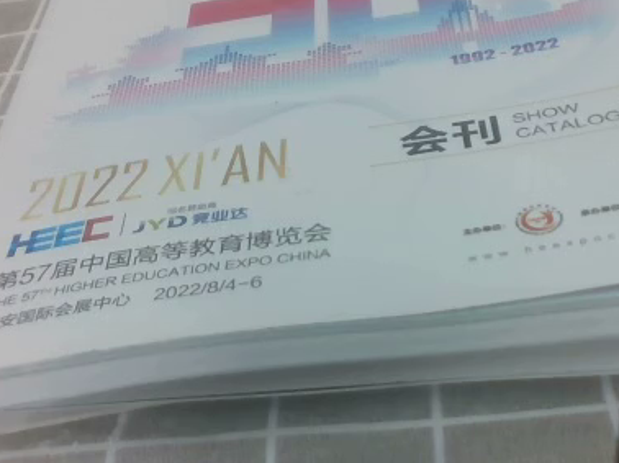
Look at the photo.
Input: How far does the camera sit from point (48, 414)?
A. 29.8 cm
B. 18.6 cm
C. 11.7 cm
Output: A
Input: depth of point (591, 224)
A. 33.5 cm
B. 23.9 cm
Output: B
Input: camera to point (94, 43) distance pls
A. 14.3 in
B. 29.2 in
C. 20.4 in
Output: A
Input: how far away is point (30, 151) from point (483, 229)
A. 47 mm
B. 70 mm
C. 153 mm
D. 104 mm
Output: C
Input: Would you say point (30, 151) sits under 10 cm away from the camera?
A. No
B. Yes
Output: A
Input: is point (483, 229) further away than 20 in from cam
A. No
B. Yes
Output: A
